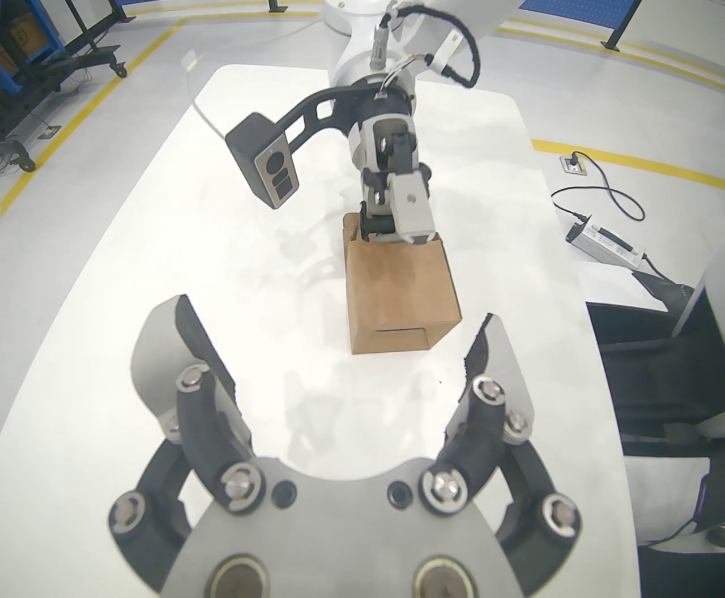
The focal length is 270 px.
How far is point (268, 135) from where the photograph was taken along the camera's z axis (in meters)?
0.179

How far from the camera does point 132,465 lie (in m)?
0.218

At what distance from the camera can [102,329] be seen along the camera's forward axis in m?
0.273

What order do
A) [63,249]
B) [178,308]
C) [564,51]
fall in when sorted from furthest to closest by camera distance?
[564,51] → [63,249] → [178,308]

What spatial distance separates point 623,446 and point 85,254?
6.044ft

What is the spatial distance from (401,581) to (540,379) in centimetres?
29.0

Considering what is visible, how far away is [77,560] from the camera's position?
0.601 feet

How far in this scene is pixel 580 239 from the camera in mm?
1053

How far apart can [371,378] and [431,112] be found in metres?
0.479

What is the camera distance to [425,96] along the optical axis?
49.4cm

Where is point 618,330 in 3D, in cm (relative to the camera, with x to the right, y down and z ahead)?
(62.2, 6.1, 58.4)

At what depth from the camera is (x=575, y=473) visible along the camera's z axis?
22.8 centimetres

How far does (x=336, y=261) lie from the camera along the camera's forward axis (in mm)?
320

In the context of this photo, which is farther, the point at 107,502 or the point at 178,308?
the point at 107,502

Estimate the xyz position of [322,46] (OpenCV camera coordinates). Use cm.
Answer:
(-17.9, -188.4, 188.0)

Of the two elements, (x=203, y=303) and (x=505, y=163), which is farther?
(x=505, y=163)

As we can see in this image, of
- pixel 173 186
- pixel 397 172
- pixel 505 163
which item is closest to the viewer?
pixel 397 172

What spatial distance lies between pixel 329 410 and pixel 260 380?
7.2 centimetres

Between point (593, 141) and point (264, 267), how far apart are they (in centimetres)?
204.9

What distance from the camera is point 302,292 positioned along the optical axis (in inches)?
11.83

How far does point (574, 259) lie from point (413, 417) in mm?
1219

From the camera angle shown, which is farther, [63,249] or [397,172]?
[63,249]

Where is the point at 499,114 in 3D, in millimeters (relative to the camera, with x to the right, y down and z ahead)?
(283, -351, 481)
